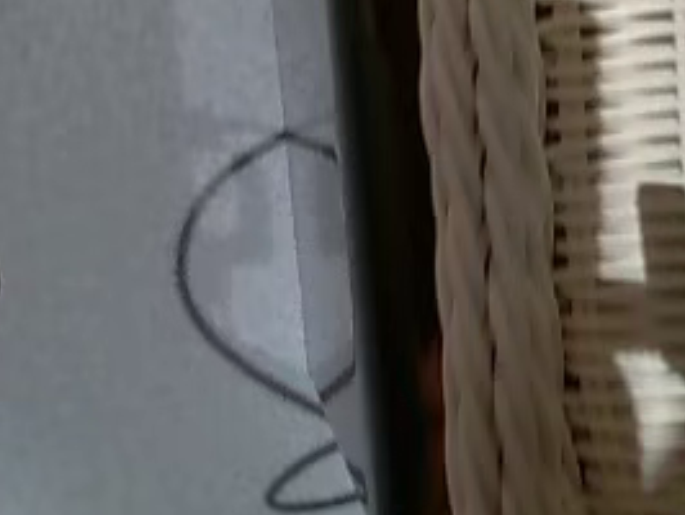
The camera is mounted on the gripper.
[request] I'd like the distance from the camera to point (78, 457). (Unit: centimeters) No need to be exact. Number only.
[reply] 60
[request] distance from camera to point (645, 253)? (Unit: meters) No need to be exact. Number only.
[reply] 0.21
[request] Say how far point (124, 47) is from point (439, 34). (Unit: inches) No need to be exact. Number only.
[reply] 18
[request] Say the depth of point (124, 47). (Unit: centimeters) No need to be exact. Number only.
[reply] 59
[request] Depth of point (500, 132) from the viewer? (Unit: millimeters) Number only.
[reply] 156
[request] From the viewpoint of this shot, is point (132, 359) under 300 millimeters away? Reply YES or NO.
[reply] NO.
